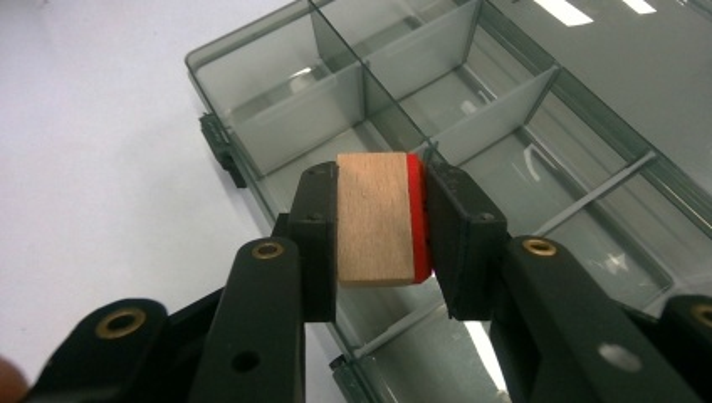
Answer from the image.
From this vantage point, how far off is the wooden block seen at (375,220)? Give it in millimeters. 97 millimeters
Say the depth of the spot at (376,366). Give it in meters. 0.147 meters
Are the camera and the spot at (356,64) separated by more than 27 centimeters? no
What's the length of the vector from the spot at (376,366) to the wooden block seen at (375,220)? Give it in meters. 0.079 meters
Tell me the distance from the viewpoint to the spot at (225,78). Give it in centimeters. 17.6 centimeters
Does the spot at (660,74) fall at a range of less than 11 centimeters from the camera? no
